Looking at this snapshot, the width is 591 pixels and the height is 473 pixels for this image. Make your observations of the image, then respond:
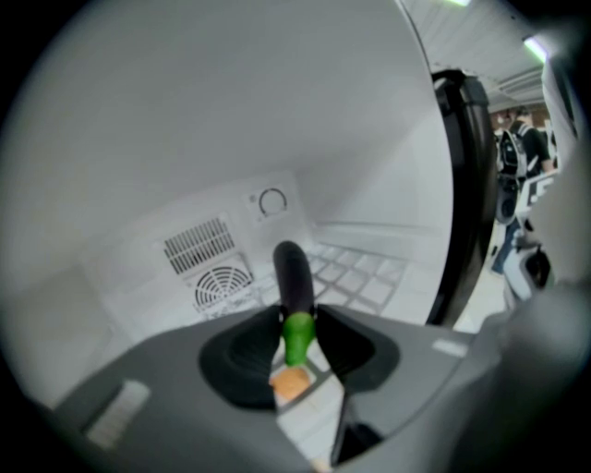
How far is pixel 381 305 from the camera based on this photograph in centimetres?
10.1

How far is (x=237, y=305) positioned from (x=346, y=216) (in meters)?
0.179

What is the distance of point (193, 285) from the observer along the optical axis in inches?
5.93

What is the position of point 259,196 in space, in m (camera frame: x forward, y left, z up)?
(0.195, 0.055, 0.058)

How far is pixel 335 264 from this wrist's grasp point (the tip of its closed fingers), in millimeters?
88

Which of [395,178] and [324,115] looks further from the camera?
[395,178]

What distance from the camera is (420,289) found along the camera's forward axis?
5.07 inches

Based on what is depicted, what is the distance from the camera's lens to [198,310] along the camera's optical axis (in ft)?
0.497

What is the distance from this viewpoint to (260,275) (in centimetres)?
20.4

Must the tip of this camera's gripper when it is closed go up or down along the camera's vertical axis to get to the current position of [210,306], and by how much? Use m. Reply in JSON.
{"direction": "down", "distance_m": 0.041}

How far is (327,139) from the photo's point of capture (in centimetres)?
10.3

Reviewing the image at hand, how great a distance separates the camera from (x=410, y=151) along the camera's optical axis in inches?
3.51

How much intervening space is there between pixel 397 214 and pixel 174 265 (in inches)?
10.39

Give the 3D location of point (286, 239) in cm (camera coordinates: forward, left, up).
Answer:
(22.5, 1.6, -0.6)

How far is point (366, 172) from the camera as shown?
0.425ft

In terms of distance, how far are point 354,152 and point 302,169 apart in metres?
0.085

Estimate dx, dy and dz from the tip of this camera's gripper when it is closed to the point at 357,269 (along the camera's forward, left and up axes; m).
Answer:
(0.049, -0.066, 0.013)

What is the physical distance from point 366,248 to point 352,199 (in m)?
0.066

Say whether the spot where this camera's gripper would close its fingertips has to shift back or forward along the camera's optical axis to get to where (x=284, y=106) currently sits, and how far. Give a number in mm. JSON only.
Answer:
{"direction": "back", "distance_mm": 57}

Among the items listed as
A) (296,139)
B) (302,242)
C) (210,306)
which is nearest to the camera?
(296,139)

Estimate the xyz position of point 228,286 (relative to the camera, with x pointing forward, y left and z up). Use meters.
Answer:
(0.173, 0.093, -0.070)

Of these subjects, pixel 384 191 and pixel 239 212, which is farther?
pixel 239 212

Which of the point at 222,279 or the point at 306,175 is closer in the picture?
the point at 222,279

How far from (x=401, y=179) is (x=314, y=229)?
0.152 m

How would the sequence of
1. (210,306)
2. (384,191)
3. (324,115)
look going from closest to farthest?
(324,115) → (384,191) → (210,306)

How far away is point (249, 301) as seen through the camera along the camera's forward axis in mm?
157

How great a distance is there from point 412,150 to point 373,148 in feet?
0.119
